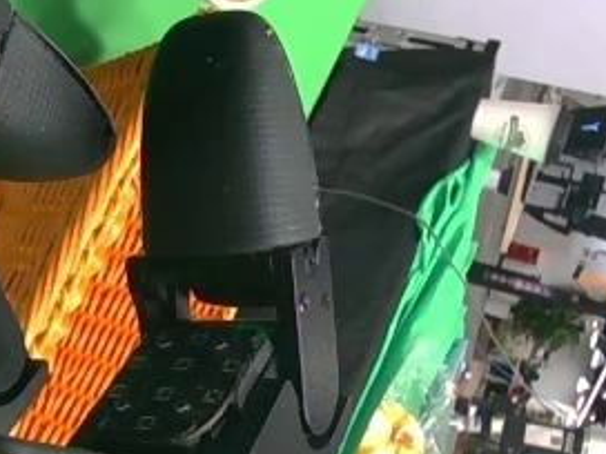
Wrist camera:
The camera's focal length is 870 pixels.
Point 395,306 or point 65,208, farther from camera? Point 395,306.
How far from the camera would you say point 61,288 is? 323 millimeters.
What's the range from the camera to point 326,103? 1170 millimeters.
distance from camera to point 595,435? 1159 millimeters.
